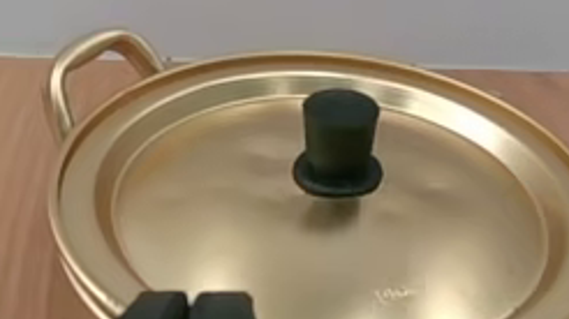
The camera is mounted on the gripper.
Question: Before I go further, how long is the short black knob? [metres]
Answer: 0.033 m

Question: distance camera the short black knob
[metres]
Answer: 0.262 m

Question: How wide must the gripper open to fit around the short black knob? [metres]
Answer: 0.020 m

